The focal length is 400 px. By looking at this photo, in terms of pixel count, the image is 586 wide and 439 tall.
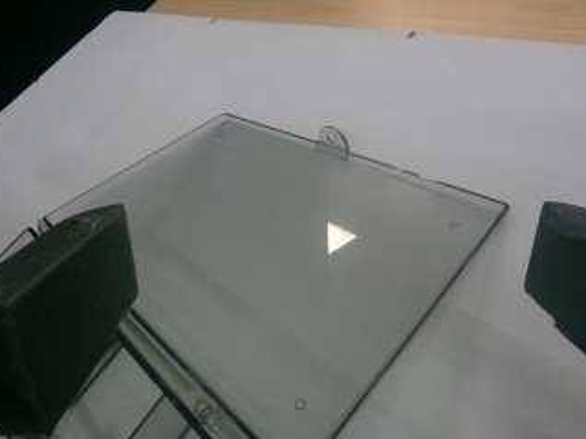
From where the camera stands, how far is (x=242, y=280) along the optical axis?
0.190 meters

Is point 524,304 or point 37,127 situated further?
point 37,127

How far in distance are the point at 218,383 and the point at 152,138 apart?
0.193 m

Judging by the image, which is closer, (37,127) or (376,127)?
(376,127)

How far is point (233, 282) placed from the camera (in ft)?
0.627

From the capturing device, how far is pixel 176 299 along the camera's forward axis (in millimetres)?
199

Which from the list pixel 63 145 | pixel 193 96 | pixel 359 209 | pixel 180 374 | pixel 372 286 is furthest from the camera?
pixel 63 145

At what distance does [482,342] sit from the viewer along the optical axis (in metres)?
0.137

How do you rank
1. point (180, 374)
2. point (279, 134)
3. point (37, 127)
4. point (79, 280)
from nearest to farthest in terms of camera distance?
point (79, 280)
point (180, 374)
point (279, 134)
point (37, 127)

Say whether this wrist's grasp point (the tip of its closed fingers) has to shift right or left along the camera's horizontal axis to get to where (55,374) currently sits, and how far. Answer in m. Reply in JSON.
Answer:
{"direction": "left", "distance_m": 0.047}

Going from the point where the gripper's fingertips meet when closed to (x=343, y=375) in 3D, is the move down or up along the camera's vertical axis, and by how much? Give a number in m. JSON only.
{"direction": "down", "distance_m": 0.052}

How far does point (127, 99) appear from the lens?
34.2 centimetres

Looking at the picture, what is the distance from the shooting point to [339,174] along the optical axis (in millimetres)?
204

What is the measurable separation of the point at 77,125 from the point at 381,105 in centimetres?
27.0

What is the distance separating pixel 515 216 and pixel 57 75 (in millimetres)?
468

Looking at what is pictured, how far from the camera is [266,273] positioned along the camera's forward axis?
0.187 meters

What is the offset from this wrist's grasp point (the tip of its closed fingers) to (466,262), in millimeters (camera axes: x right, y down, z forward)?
(56, 10, 42)

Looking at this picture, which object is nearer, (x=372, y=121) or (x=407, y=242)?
(x=407, y=242)

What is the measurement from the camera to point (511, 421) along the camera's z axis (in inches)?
4.78

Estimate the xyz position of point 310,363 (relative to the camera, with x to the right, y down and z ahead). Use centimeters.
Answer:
(0.7, 5.6, 15.6)

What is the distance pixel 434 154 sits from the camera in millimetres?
188

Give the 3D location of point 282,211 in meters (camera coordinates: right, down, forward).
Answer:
(-0.005, -0.004, 0.205)

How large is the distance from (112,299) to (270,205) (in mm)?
139

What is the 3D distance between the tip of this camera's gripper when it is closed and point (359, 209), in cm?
7.9

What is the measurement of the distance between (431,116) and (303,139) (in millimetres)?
71

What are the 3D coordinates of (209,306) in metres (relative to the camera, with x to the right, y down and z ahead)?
(-0.039, 0.041, 0.189)
